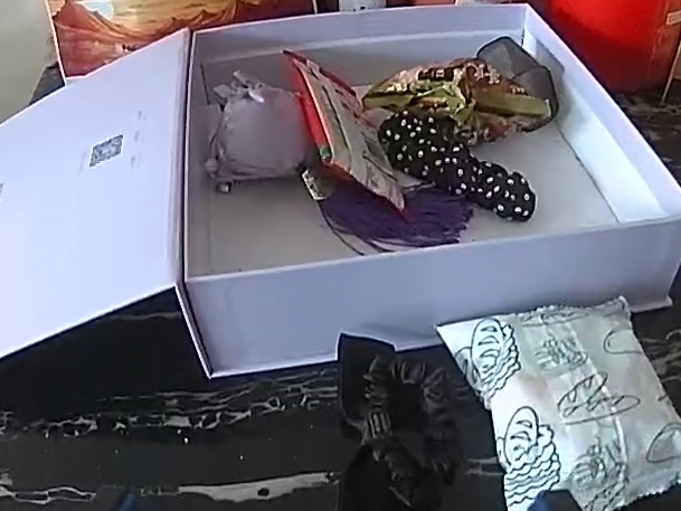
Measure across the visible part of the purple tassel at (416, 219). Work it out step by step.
Actual span ≈ 7.5 cm
Edge pixels: (323, 212), (468, 224)
Apparent span = √((468 - 323)² + (224 - 212)²) = 145 px
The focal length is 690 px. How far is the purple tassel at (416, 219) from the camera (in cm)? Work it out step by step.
Depth = focal length · actual span / apparent span = 690 · 7.5 / 145 = 35.7 cm
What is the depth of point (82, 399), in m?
0.296
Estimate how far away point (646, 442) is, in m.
0.223
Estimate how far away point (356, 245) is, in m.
0.348
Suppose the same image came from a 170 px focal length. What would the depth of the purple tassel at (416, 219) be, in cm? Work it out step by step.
Depth = focal length · actual span / apparent span = 170 · 7.5 / 145 = 8.8 cm
